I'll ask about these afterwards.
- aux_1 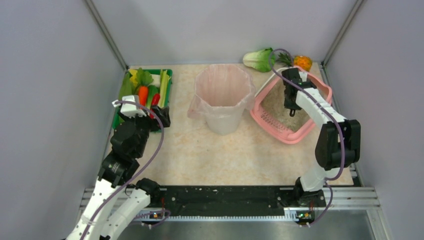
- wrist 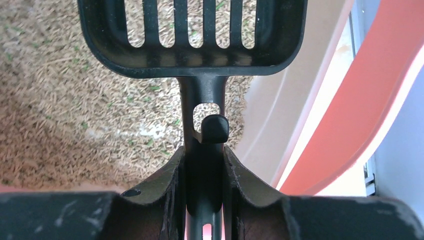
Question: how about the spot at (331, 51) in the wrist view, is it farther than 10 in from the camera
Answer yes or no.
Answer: No

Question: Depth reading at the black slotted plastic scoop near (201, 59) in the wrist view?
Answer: 4.4 in

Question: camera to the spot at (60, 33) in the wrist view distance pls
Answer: 7.2 in

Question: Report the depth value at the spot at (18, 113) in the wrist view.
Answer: 7.5 in

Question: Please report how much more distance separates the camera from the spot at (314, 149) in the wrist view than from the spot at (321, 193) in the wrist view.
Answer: 1.5 in

